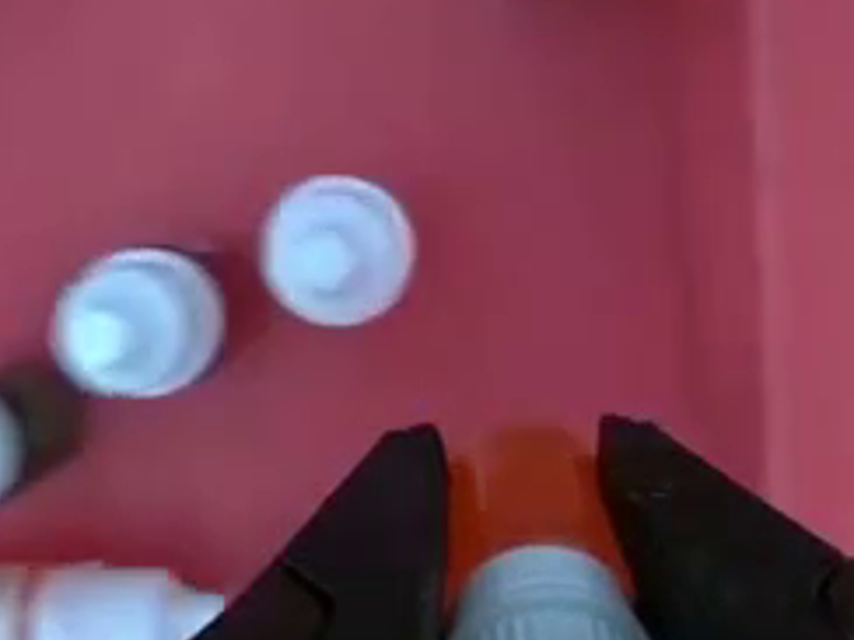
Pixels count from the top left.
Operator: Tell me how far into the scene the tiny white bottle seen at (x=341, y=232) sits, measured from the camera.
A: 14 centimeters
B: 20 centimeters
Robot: A
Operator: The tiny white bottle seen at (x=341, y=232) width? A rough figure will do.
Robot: 2 centimeters
